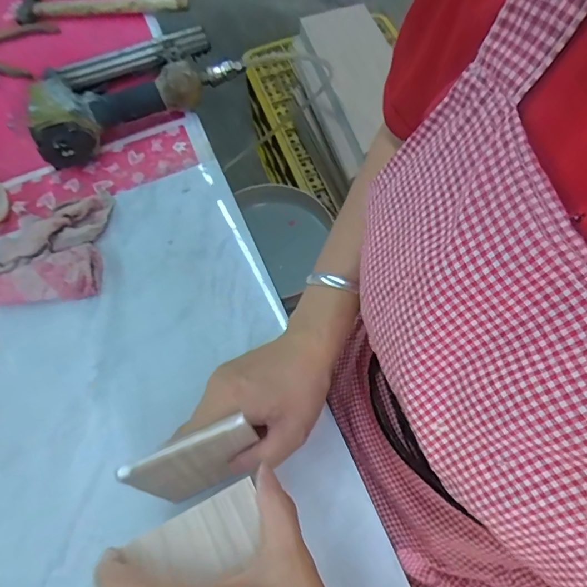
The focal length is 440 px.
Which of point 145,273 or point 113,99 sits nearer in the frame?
point 145,273

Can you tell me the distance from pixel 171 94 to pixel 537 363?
1.611ft

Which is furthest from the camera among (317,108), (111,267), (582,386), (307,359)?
(317,108)

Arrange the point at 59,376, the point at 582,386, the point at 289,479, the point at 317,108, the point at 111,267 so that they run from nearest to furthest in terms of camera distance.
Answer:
the point at 582,386
the point at 289,479
the point at 59,376
the point at 111,267
the point at 317,108

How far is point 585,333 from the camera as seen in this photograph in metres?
0.16

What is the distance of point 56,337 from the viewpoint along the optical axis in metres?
0.43

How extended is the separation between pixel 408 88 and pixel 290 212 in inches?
24.58

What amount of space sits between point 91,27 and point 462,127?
2.319ft

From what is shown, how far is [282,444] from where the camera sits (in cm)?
31.5

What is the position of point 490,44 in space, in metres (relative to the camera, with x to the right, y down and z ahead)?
(0.082, -0.104, 0.185)

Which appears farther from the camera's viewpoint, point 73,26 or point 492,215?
point 73,26

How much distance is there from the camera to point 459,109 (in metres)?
0.20

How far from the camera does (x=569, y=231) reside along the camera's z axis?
0.520 feet

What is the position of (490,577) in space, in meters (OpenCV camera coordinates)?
(0.149, 0.214, 0.334)

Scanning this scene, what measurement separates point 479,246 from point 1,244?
0.47m

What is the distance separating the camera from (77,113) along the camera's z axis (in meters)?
0.50

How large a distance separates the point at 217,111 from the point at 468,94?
125.5 centimetres

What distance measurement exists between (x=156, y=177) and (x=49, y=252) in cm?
14.7

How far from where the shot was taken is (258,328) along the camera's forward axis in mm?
428

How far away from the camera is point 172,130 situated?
0.55 meters

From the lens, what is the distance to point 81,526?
0.37 metres

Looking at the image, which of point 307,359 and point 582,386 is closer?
point 582,386

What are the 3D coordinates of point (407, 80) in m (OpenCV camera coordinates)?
(0.079, -0.147, 0.307)
